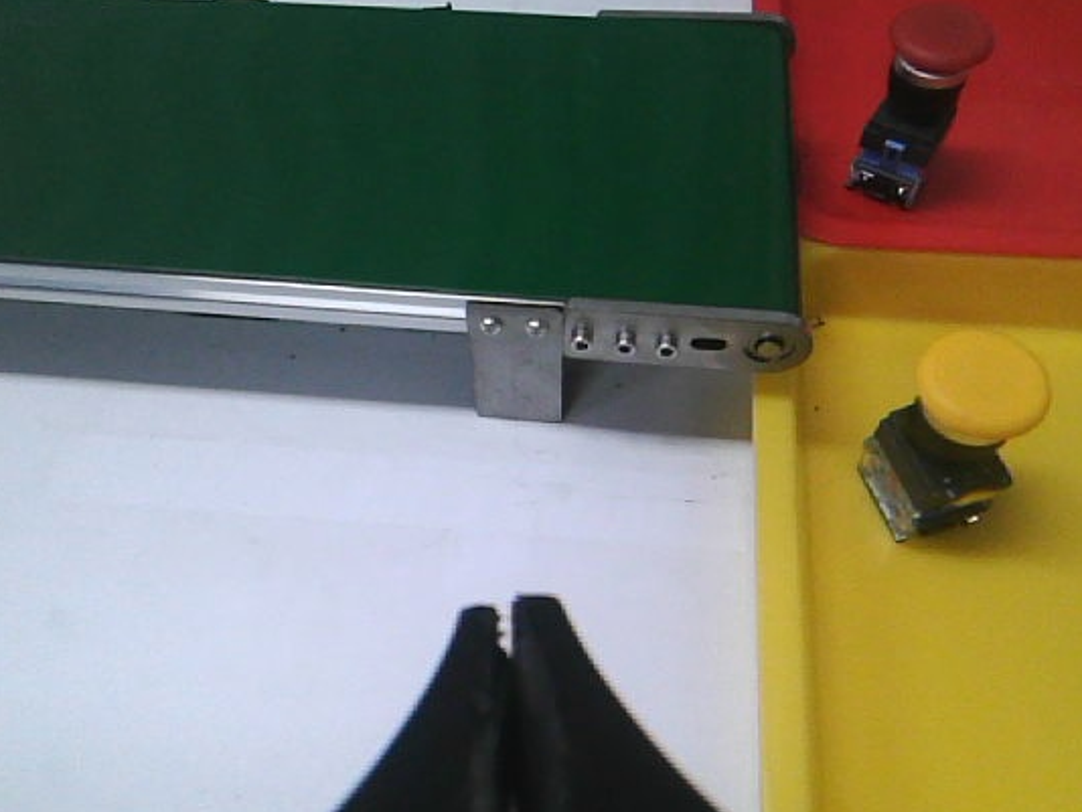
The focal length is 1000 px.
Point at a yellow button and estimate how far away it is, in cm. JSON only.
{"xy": [971, 422], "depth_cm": 29.2}
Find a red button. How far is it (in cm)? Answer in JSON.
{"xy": [924, 61], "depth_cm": 37.9}
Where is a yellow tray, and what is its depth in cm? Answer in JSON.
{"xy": [933, 715], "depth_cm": 31.8}
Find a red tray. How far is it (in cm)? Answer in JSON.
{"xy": [1074, 148], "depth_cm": 45.3}
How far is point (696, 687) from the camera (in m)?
0.327
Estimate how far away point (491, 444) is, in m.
0.383
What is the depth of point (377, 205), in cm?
35.8
